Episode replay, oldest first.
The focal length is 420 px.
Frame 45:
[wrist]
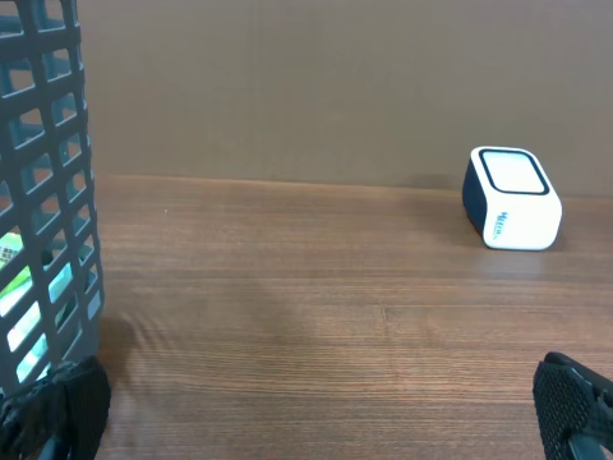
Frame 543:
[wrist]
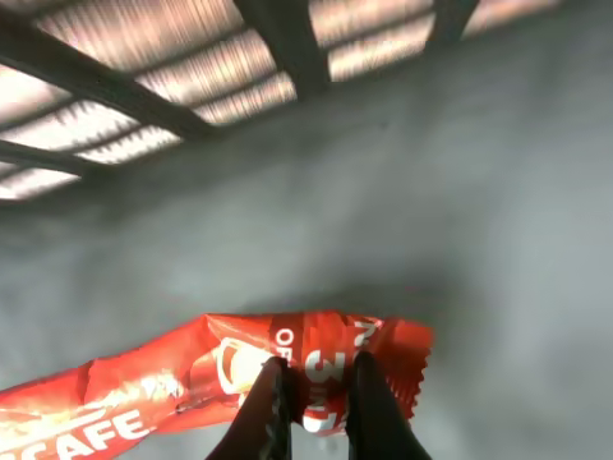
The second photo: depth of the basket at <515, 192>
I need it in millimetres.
131 millimetres
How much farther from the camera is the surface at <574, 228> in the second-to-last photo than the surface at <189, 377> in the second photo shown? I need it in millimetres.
435 millimetres
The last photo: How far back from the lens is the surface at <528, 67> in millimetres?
125 millimetres
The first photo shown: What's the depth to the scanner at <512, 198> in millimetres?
461 millimetres
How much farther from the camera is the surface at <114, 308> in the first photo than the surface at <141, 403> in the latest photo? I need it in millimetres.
271 millimetres
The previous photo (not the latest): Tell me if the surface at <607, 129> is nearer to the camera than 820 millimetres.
Yes
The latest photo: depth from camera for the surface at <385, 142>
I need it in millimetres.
137 millimetres
